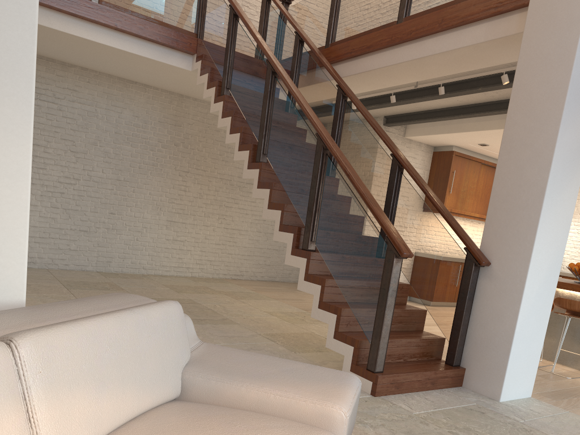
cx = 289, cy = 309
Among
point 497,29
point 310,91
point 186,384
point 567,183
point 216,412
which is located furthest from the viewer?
point 310,91

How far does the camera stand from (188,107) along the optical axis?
7.81m

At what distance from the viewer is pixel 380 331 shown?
3.51 m

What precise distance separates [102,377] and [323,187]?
2996 mm

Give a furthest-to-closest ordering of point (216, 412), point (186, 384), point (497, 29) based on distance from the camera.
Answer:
1. point (497, 29)
2. point (186, 384)
3. point (216, 412)

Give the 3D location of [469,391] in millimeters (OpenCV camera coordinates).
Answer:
(1453, 663, 3989)

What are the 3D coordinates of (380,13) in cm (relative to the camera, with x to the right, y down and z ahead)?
(97, -317, 528)

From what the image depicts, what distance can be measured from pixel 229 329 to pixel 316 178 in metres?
1.76

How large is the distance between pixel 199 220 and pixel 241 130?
3.28 m

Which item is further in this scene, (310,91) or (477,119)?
(477,119)

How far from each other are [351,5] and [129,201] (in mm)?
4155

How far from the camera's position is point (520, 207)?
370 cm

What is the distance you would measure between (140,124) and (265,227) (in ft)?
8.97

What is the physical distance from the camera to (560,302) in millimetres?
4991

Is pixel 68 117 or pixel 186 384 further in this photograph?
pixel 68 117

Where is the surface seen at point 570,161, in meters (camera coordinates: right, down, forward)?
(2.07, -1.09, 3.63)

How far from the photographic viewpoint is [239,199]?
865 cm

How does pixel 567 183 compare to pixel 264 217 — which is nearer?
pixel 567 183

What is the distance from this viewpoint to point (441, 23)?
4518mm

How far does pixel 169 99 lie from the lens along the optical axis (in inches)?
300

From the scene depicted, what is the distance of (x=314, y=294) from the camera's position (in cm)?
413

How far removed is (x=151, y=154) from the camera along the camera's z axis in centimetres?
766

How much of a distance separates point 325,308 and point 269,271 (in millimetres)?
5401
